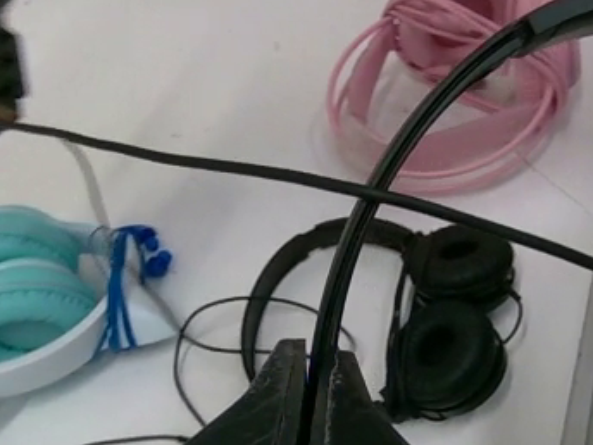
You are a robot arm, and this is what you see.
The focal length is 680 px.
Who is nearer to the camera, pixel 300,202 or pixel 83,61?
1) pixel 83,61
2) pixel 300,202
2

Is the gap between the camera and pixel 373,394 smaller than 320 mm?
1) Yes
2) No
2

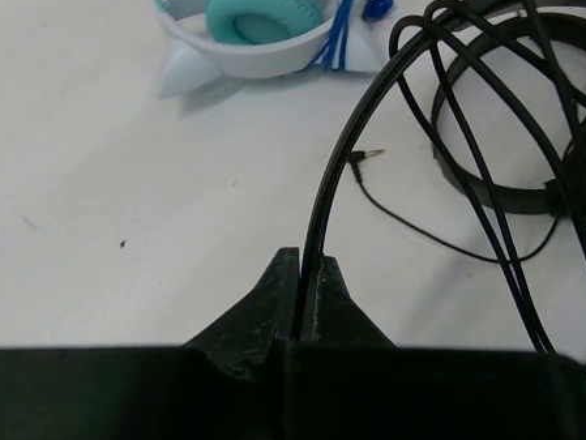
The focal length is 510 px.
Who is nearer to the camera, pixel 409,342 or pixel 229,39?
1) pixel 409,342
2) pixel 229,39
1

Is the gap between the camera and pixel 85,286 smaller than 200 mm?
1) No
2) Yes
1

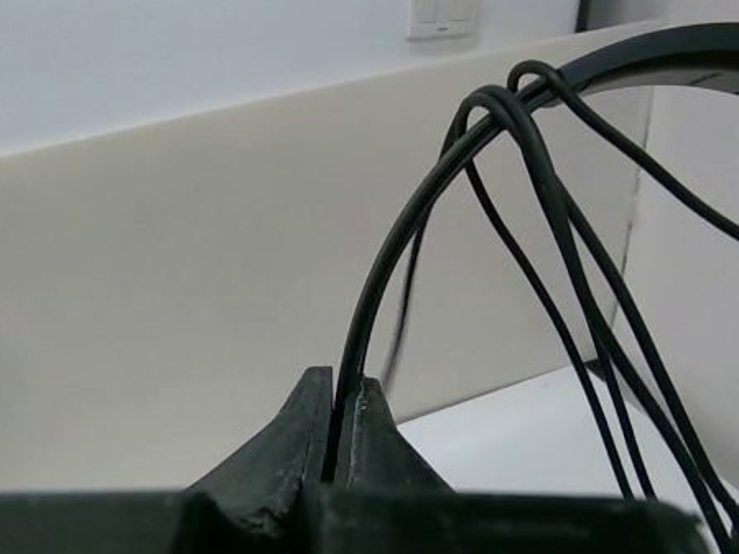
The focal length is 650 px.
Who is nearer to the camera, pixel 458,347 or pixel 119,339?
1) pixel 458,347
2) pixel 119,339
2

Is the gap between the camera and pixel 374,56 smaller than 500 mm?
1) Yes
2) No
2

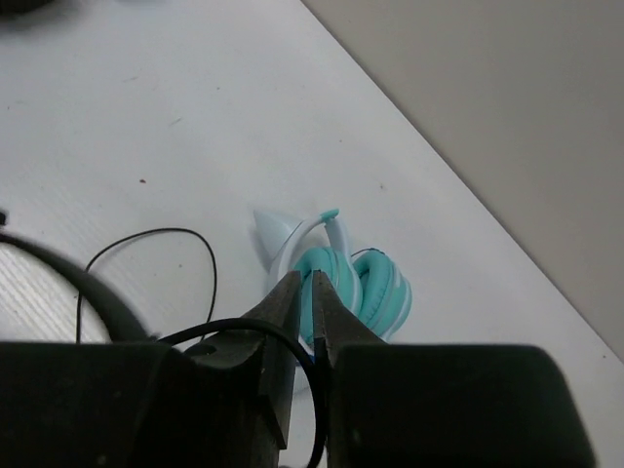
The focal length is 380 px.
Who is nearer to the camera, pixel 275,144 or pixel 300,46?
1) pixel 300,46
2) pixel 275,144
2

Is the gap between the camera and pixel 466,129 smaller than 1000 mm?
1) No
2) Yes
2

